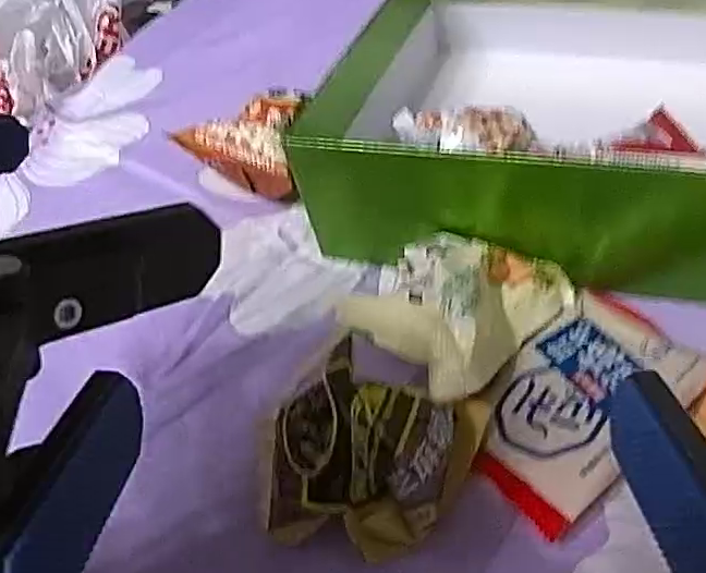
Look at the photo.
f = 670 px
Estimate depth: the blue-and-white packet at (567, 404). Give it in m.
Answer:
0.224 m
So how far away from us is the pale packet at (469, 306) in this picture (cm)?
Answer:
22.4 cm
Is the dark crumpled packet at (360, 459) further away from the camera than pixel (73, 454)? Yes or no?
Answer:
yes
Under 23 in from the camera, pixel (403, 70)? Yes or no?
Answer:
yes
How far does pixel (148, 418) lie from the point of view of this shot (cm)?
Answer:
27.0 cm
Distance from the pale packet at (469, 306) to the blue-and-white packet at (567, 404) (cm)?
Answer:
5.0 cm
